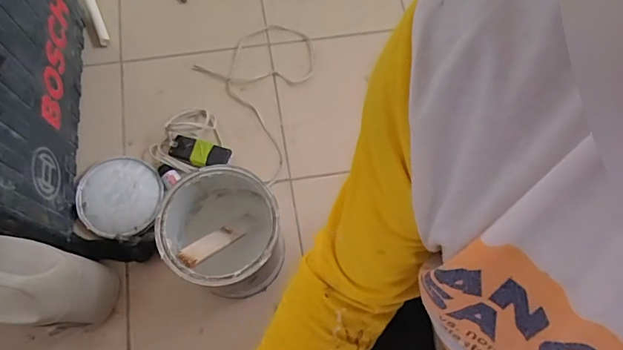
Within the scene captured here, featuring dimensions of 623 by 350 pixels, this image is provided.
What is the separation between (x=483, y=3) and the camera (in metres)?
0.183

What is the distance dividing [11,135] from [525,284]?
68.0 centimetres

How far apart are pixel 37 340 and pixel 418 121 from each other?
31.39 inches

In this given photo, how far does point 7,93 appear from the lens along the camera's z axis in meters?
0.627

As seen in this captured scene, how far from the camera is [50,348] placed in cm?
73.9

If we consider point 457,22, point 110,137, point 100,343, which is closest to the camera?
point 457,22

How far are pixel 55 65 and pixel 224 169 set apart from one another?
39.6 centimetres

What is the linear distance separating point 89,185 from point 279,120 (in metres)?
0.376

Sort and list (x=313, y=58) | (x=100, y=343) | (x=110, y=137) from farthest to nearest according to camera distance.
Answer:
(x=313, y=58), (x=110, y=137), (x=100, y=343)

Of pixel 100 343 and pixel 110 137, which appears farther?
pixel 110 137

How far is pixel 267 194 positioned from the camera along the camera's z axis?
2.069 ft

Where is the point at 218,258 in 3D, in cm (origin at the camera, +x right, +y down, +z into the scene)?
(-13.0, 11.7, 62.0)

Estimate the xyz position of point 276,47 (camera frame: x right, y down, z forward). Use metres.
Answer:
(-0.076, -0.275, 0.955)

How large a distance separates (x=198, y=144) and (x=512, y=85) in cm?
70.0

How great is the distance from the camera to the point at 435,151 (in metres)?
0.211

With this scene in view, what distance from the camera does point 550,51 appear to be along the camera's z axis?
0.171 meters

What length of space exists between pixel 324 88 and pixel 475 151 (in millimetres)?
756

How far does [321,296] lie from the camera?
377mm

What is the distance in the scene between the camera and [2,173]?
1.970ft

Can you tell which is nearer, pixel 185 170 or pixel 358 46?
pixel 185 170

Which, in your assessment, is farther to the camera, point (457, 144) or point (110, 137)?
point (110, 137)

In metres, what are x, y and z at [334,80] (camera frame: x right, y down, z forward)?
(0.048, -0.199, 0.934)

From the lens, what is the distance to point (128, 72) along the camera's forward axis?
35.64 inches
